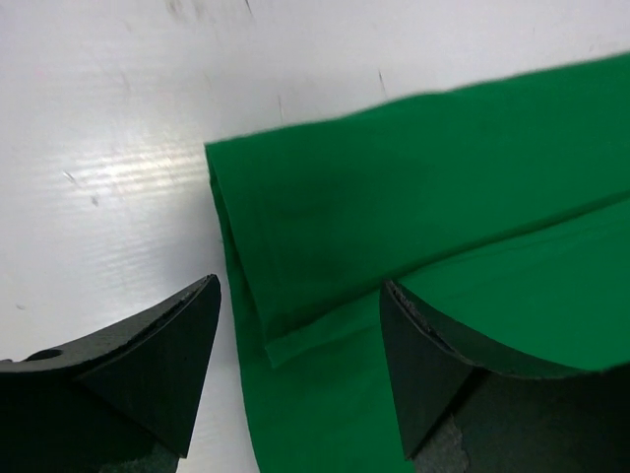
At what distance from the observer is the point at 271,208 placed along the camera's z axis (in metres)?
0.21

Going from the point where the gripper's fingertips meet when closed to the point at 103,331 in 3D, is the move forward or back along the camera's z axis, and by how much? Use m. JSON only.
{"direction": "back", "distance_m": 0.059}

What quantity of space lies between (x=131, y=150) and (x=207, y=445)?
175mm

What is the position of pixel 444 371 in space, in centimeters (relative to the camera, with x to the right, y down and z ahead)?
(2.6, 2.6, 7.6)

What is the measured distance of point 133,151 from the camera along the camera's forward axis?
20.0 cm

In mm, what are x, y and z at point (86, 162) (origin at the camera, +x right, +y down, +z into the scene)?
(-116, -39, 195)

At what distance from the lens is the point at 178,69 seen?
20.1 cm

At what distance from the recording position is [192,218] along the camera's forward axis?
211 millimetres

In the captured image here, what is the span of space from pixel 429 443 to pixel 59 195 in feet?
0.66

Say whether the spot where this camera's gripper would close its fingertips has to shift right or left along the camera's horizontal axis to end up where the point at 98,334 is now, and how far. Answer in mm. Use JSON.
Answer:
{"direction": "left", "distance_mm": 44}

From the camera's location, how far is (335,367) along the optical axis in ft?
0.79

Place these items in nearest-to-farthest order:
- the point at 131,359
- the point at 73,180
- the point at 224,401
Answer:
the point at 131,359 < the point at 73,180 < the point at 224,401

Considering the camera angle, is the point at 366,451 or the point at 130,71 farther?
the point at 366,451

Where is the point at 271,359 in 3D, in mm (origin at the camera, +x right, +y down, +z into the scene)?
(-25, 70, 224)

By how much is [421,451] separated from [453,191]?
18.0cm

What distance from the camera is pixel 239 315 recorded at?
0.22m

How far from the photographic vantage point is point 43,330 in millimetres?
199

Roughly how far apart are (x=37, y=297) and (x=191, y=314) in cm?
13.4

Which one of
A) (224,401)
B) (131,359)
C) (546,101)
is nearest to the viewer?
(131,359)

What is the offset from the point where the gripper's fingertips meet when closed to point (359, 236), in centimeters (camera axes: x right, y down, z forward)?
(3.3, -1.9, 8.1)

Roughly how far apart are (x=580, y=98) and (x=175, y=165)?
26.5 centimetres

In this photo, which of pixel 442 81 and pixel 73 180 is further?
pixel 442 81

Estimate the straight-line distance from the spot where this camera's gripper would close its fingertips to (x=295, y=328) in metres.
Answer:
0.09

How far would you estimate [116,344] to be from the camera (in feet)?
0.27

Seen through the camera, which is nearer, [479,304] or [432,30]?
[432,30]

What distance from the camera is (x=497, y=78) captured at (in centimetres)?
24.9

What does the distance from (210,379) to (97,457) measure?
0.16m
